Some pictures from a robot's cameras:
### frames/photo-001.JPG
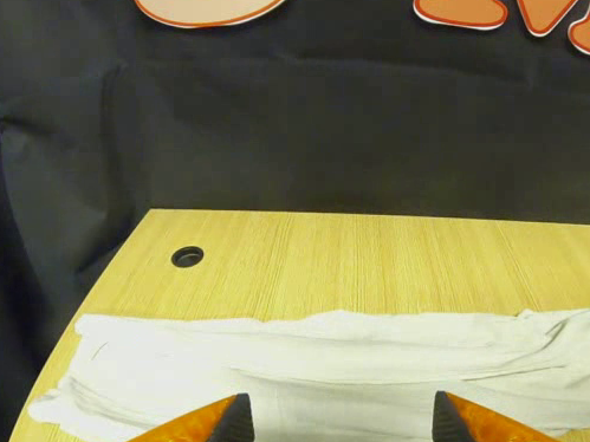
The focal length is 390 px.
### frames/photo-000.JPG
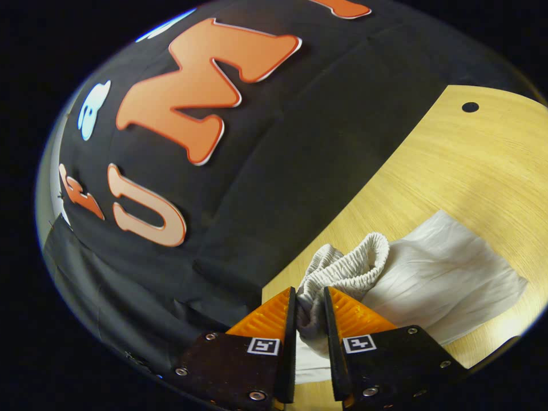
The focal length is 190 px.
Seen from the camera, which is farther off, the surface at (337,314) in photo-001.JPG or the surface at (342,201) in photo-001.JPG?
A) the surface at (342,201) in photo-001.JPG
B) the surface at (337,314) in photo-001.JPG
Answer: A
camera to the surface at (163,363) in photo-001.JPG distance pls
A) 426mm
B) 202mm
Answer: A
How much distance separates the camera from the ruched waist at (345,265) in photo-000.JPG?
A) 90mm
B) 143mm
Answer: B
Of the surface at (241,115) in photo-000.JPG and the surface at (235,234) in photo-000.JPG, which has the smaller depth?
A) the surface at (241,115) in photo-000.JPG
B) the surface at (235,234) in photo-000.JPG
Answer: A
